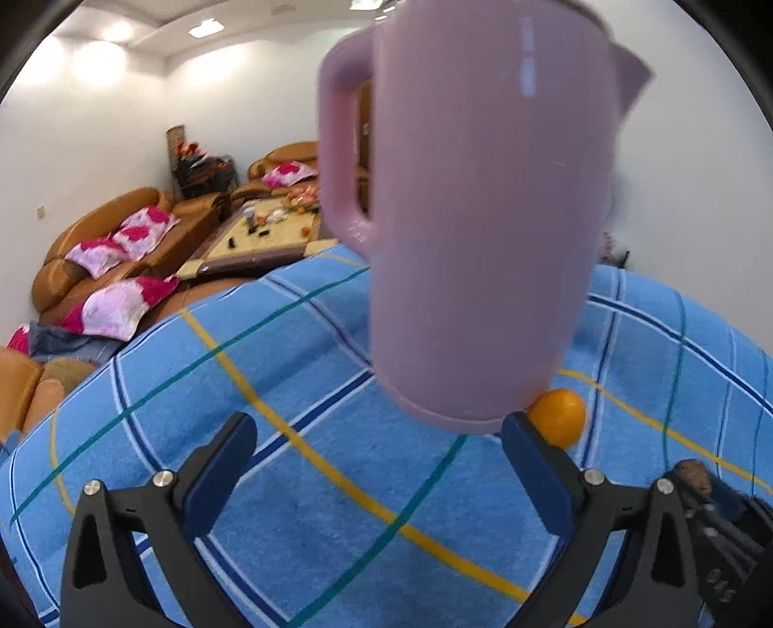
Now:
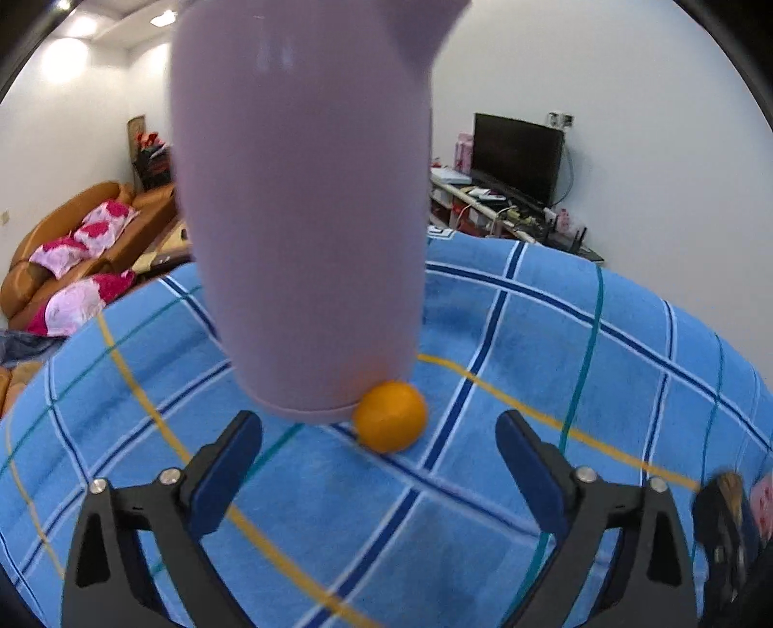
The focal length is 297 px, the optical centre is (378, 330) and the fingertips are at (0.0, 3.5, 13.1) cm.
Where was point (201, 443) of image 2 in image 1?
[355, 461]
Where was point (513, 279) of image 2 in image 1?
[621, 301]
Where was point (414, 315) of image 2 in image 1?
[571, 332]
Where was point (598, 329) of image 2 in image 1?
[683, 345]
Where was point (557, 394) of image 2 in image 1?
[658, 401]
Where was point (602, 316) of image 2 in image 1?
[685, 334]
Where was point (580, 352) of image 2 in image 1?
[673, 365]
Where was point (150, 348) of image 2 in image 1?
[270, 354]
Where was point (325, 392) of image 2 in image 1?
[493, 402]
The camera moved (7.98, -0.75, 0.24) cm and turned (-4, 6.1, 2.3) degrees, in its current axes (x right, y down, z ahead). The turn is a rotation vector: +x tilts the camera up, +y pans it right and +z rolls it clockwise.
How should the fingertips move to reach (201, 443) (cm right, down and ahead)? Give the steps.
Match in image 1: (355, 461)
Lens distortion: too large to triangulate
Depth by eye: about 14.1 cm
Right of the camera: about -10.3 cm
Down from the camera: about 6.6 cm
From the fingertips = (right, down, depth) - fingertips = (-10.3, 6.6, 14.1) - (0.0, 3.5, 13.1) = (-10.3, 3.1, 1.0) cm
Between the fingers? no
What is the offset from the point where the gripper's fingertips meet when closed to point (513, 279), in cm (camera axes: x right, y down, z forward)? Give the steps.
Match in image 1: (621, 301)
Lens distortion: too large to triangulate
Depth by eye: about 19.9 cm
Right of the camera: about 9.9 cm
Down from the camera: about -3.8 cm
From the fingertips = (right, down, depth) - fingertips = (9.9, -3.8, 19.9) - (0.0, 3.5, 13.1) = (9.9, -7.3, 6.8) cm
Between the fingers? no
